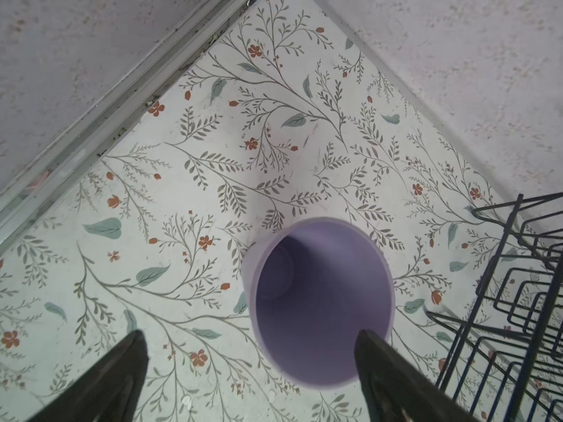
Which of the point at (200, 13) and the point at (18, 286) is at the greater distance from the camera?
point at (200, 13)

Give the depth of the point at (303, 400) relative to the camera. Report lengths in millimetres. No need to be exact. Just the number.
256

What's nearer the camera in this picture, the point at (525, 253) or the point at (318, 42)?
point at (318, 42)

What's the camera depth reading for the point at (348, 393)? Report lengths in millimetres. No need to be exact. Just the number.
273

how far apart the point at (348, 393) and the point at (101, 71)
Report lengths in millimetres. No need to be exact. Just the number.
431

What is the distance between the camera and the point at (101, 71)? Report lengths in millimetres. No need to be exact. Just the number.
238

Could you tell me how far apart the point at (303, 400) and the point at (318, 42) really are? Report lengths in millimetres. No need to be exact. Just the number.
393

